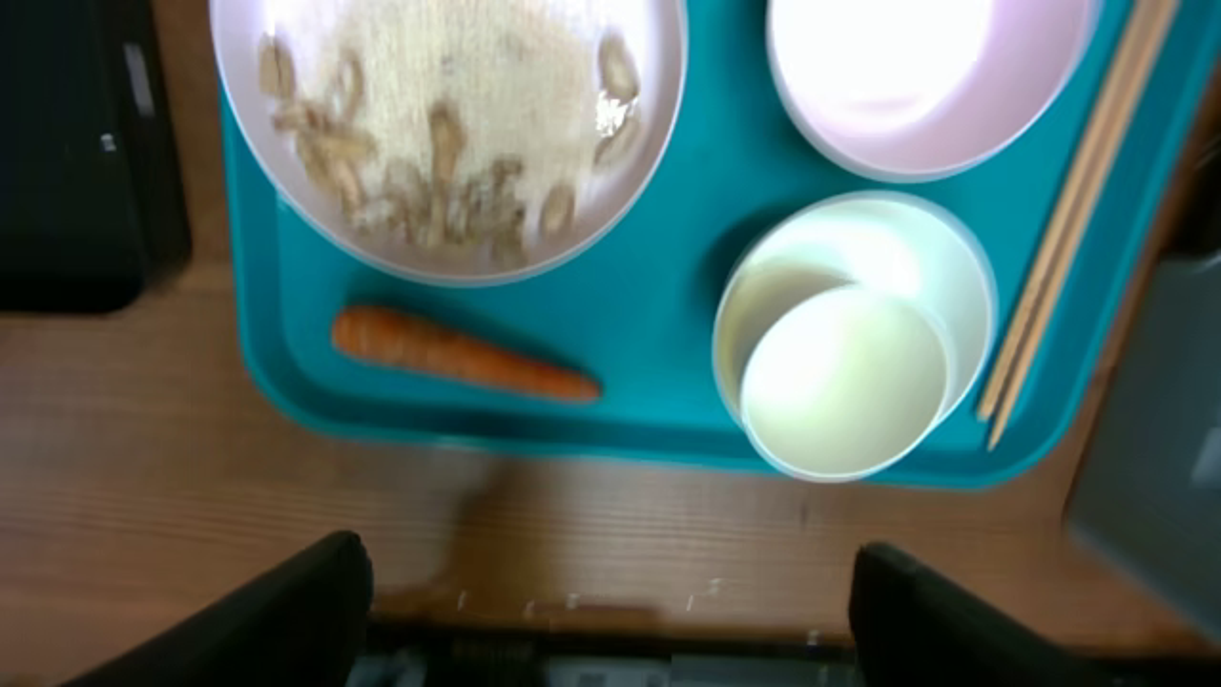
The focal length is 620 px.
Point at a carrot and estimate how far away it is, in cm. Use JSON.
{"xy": [388, 336], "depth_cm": 27.5}
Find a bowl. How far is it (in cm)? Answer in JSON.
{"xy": [918, 83], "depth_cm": 26.6}
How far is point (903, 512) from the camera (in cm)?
34.8
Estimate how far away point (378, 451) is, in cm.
32.5
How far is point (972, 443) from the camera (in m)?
0.33
